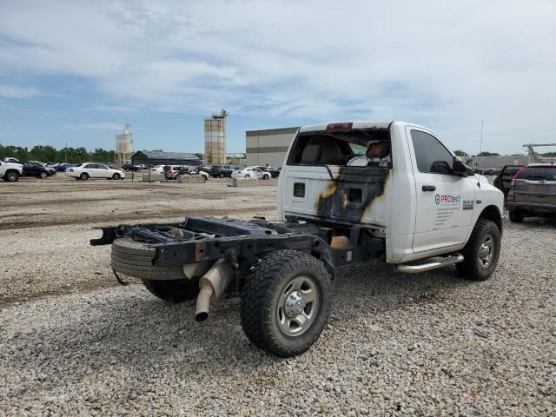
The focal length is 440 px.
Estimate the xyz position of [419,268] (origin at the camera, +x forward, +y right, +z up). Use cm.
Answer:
(471, 152, -64)

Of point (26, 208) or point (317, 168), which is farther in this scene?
point (26, 208)

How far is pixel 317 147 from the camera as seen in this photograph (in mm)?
5582

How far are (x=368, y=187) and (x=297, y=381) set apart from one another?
90.2 inches

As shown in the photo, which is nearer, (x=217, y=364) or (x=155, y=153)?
(x=217, y=364)

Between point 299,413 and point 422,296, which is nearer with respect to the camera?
point 299,413

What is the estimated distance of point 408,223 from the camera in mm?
4562

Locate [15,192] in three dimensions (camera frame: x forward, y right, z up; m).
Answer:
(21.64, -12.98, 0.79)

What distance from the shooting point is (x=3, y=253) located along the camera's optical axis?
7.56 meters

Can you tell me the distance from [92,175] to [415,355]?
39696 millimetres

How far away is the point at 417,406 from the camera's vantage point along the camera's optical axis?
9.76 feet

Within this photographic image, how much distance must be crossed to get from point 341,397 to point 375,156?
294 centimetres

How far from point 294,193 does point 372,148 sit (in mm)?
1104

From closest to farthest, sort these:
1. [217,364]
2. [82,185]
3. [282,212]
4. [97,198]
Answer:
[217,364]
[282,212]
[97,198]
[82,185]

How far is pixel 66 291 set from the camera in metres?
5.36

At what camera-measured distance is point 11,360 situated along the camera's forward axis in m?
3.52

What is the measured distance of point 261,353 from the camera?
3693 millimetres

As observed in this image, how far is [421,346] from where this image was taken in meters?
3.89

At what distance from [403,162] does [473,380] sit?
7.19 feet

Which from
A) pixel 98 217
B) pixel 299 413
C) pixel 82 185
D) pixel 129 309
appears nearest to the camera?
pixel 299 413

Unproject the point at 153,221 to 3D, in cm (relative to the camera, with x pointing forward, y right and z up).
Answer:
(1189, -338, -34)

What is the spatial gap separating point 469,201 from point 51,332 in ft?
16.1

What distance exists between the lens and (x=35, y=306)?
189 inches
